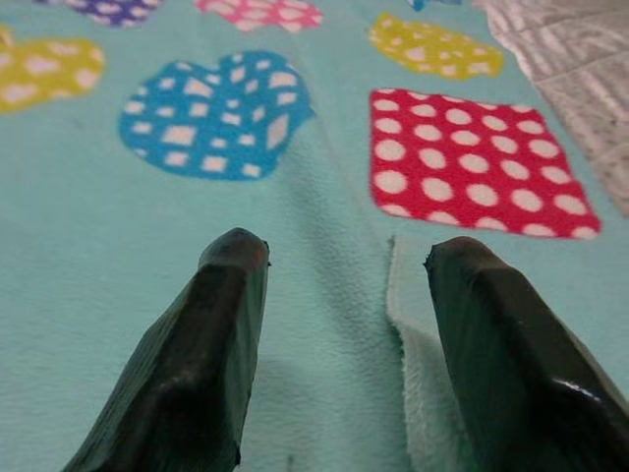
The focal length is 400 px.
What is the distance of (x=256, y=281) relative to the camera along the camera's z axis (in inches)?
3.25

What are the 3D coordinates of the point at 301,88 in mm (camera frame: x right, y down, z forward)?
(-8, -88, 243)

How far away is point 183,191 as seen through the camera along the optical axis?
0.170 metres

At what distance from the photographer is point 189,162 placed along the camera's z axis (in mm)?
185

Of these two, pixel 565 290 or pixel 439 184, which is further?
pixel 439 184

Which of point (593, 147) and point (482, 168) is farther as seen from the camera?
point (593, 147)

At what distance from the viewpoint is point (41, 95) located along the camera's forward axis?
0.666 feet

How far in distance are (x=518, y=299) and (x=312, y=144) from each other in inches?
6.02

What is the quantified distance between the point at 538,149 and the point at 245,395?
237mm

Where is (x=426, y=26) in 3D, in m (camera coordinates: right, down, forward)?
(0.103, -0.191, 0.366)

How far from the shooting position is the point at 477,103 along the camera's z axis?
0.270 meters

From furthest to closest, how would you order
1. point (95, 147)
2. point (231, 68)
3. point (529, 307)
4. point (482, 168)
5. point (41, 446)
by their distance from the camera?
point (231, 68) > point (482, 168) > point (95, 147) > point (41, 446) > point (529, 307)

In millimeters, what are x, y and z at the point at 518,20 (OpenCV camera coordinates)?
(230, -240, 448)

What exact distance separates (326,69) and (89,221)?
18.4 cm

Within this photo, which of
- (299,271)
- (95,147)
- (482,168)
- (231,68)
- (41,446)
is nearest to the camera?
(41,446)

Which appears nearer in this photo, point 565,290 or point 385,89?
point 565,290

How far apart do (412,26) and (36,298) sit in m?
0.359

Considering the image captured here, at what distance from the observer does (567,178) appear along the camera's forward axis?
22.5 centimetres

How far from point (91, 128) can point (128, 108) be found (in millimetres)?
23

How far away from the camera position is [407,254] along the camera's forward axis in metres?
0.159

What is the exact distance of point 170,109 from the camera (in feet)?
0.696

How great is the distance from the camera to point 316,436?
10.8 centimetres

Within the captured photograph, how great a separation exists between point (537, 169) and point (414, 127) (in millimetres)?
73
